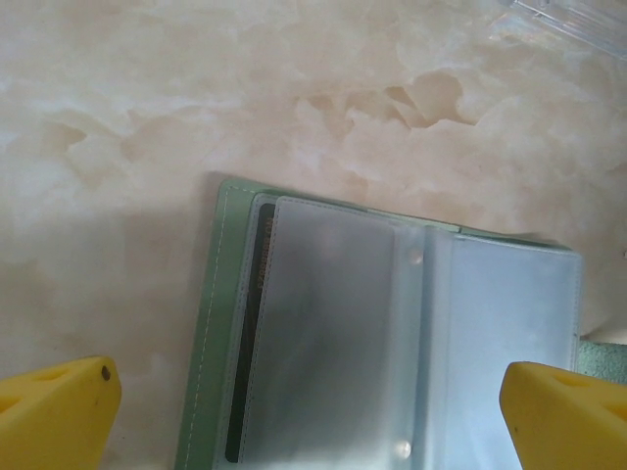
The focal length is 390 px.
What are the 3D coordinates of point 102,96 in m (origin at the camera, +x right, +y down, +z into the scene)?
(-0.074, -0.051, 0.138)

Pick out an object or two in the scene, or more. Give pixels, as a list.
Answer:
- clear plastic sleeves (333,333)

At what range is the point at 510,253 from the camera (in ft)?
0.542

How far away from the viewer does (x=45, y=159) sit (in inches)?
5.12

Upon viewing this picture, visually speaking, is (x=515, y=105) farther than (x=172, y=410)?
Yes

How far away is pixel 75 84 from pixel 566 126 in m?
0.223

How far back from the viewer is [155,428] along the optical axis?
125 millimetres

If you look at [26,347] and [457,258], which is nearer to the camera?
[26,347]

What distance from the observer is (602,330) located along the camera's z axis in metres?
0.178

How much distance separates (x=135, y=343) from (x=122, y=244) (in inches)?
1.33

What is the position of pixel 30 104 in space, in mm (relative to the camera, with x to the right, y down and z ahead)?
(-95, -46, 132)

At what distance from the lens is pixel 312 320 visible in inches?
5.30

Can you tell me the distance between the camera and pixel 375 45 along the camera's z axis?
172 millimetres

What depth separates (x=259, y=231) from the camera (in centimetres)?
13.6

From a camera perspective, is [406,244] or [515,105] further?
[515,105]

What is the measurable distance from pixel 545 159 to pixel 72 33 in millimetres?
211

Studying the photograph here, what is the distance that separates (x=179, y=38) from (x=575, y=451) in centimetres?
17.3

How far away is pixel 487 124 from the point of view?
0.594 feet
